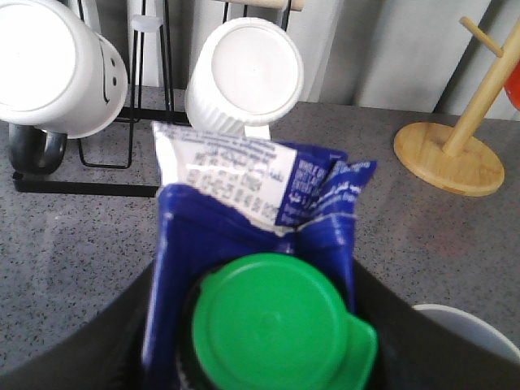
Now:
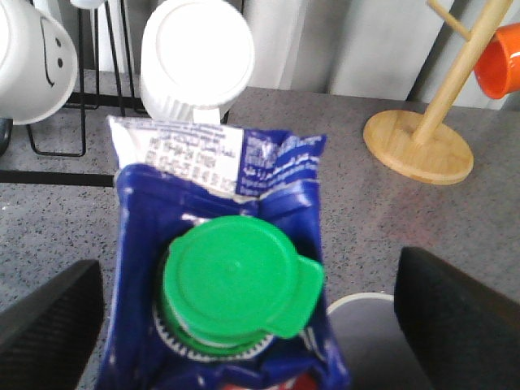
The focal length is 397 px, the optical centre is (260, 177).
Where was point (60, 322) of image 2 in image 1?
on the gripper
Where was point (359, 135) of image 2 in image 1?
[390, 147]
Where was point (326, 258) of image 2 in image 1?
[367, 269]
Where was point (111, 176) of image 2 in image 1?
[155, 188]
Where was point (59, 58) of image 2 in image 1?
[114, 77]
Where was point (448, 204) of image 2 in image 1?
[483, 215]
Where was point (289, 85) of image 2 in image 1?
[318, 97]
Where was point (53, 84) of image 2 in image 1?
[108, 101]
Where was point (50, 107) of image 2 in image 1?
[103, 122]
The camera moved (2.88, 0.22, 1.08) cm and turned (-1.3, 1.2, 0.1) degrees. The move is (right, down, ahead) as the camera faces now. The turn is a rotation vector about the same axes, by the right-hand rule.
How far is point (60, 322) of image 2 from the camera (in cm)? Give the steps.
In image 1: it moves with the camera, so can't triangulate
Depth by eye ~ 7.9 cm
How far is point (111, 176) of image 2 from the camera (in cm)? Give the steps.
In image 1: (155, 188)
Lens distortion: small
Without the rotation = (155, 188) rotated by (1.3, -1.2, -0.1) degrees = (146, 179)
Shift in x = 146 - 111 = 35 px
Pixels from centre = 146 - 260 = -114 px
Depth = (focal length * move right - pixels from centre * move ahead) / shift = (397 * 2.88 - (-114) * 1.08) / 35 = (1143.36 - (-123.12)) / 35 = 1266.48 / 35 = 36.2 cm
